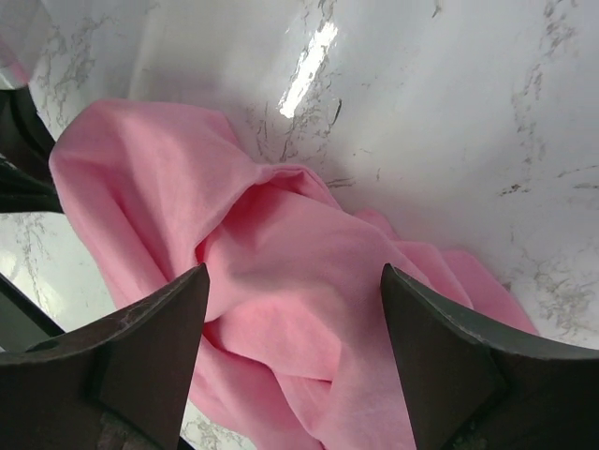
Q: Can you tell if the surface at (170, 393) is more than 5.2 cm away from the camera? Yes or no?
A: yes
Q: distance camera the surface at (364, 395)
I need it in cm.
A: 14.9 cm
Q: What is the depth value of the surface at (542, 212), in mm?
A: 167 mm
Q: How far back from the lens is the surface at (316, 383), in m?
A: 0.169 m
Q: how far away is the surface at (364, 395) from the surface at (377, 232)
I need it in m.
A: 0.067 m
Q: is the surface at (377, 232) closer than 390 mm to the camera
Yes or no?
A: yes
